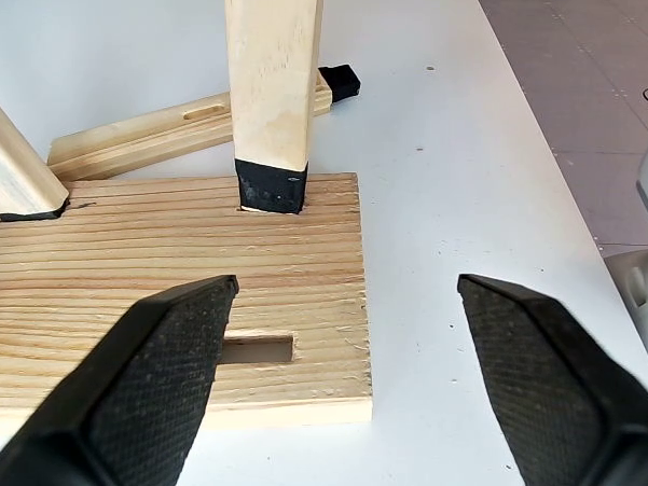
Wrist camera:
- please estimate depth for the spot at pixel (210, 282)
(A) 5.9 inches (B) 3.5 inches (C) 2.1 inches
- B
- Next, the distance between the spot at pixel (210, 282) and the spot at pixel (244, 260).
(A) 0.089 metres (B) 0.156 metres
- A
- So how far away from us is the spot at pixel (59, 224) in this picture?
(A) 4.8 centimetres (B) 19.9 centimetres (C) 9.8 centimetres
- B
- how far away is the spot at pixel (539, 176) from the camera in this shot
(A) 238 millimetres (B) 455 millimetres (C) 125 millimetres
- A
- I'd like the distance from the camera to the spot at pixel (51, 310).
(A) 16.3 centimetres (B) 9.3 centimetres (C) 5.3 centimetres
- A
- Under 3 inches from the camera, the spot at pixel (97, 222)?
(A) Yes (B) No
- B
